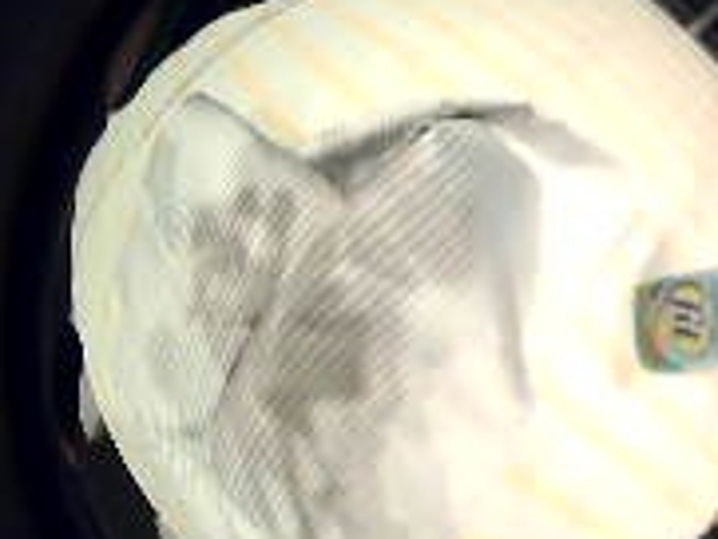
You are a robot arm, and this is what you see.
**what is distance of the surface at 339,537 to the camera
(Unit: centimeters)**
Roughly 15.0 centimeters.

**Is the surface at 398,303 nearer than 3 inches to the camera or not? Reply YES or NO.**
NO

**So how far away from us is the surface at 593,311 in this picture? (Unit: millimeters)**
Depth: 179 millimeters.

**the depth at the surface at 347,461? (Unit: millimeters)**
157 millimeters or so.

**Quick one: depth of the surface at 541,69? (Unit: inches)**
The camera is 9.7 inches from the surface at 541,69.

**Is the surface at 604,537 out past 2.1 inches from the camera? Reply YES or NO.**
YES

